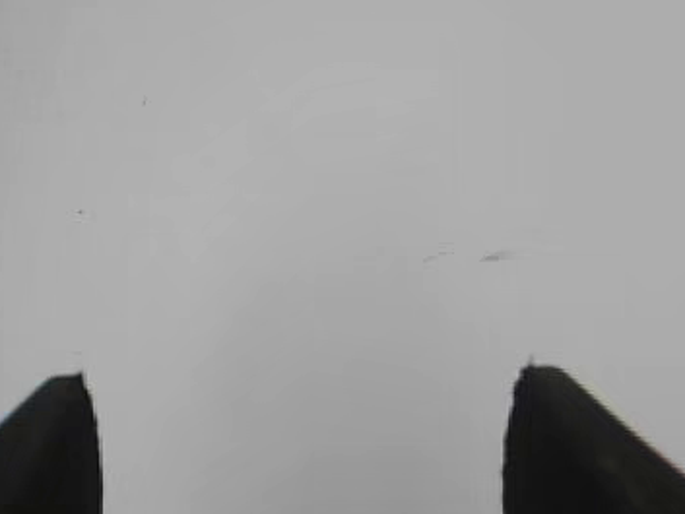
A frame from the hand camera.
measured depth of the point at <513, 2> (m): 0.446
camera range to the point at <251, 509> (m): 0.314
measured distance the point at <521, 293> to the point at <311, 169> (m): 0.098
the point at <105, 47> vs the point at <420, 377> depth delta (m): 0.068
